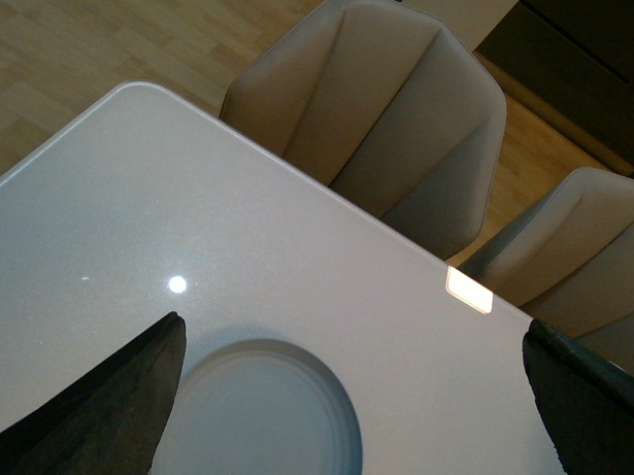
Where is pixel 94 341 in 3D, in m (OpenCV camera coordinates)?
(-0.209, 0.098, 0.380)

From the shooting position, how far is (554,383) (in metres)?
0.088

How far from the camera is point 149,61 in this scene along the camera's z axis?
1592mm

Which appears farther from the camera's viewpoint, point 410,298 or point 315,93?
point 315,93

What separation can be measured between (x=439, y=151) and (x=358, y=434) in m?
0.484

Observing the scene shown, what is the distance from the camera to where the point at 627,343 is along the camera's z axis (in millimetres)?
805

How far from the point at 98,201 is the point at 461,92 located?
559 millimetres

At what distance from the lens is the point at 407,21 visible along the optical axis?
0.632m

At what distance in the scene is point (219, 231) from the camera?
503 millimetres

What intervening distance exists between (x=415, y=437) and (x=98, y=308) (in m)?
0.373

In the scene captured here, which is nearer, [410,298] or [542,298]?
[410,298]

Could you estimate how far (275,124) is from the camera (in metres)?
0.695

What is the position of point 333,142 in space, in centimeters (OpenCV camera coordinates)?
(3.0, -17.3, 75.5)

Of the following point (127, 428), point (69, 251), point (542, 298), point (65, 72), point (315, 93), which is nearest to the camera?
point (127, 428)

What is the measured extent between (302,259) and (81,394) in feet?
1.534

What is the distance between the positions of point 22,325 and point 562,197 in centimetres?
76.8

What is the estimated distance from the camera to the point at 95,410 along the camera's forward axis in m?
0.066

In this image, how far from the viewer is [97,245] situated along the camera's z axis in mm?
429

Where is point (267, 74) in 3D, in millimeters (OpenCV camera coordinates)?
(-75, -247, 626)

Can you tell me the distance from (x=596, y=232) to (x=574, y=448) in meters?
0.798

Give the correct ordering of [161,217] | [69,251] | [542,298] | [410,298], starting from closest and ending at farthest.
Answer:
1. [69,251]
2. [161,217]
3. [410,298]
4. [542,298]

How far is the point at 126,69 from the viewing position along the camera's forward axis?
59.95 inches

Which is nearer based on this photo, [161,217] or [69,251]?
[69,251]
